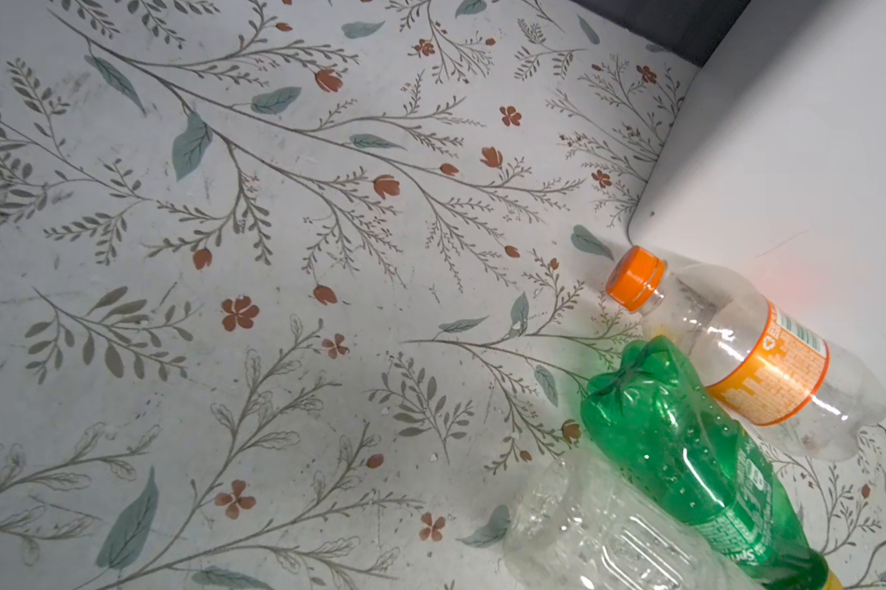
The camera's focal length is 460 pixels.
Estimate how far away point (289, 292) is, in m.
0.225
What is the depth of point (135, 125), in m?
0.229
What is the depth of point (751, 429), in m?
0.287
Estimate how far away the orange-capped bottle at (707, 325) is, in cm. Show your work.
Actual size ≈ 15.0 cm
Edges: (618, 263), (857, 431)
Size in pixels = √((857 − 618)² + (431 − 263)²) = 292 px
Distance from the camera = focal length × actual size / size in pixels = 460 × 15.0 / 292 = 23.6 cm
